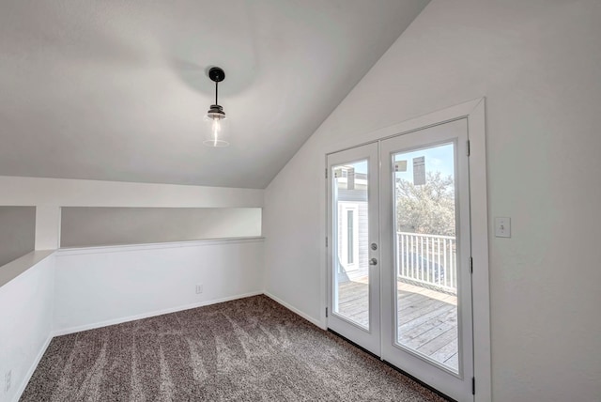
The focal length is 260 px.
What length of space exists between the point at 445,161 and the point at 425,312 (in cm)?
120

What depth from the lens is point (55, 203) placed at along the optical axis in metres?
2.90

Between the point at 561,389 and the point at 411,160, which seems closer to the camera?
the point at 561,389

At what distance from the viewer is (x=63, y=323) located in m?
2.90

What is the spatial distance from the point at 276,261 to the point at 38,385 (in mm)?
2621

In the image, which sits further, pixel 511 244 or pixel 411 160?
pixel 411 160

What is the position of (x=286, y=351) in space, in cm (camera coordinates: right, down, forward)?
(-13, 145, 255)

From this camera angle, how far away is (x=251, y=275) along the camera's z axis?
422 centimetres

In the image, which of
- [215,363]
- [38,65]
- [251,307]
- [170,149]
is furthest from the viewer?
[251,307]

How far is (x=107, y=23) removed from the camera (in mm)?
1754

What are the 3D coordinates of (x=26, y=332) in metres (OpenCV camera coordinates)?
(-2.19, 1.05, 2.11)

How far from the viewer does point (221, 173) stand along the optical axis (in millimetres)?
3617

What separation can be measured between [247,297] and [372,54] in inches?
142

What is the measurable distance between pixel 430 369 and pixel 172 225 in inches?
184

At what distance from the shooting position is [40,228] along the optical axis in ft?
9.36

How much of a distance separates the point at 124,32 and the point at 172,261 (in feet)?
8.84

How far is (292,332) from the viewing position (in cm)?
297

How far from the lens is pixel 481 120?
1.76 m

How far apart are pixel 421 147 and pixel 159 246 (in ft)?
10.8

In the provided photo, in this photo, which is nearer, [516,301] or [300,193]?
[516,301]

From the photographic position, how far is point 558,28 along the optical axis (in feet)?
4.82

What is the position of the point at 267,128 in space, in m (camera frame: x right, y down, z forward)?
(-0.38, -0.82, 3.00)

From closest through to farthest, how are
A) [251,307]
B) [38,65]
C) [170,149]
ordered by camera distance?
[38,65], [170,149], [251,307]
